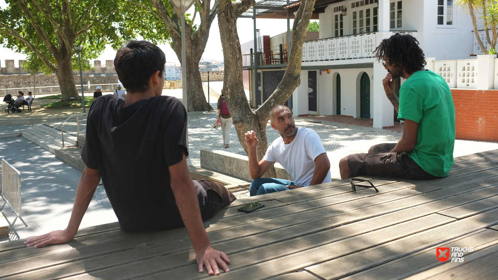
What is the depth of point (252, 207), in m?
3.18
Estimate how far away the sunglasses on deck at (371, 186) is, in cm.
362.5
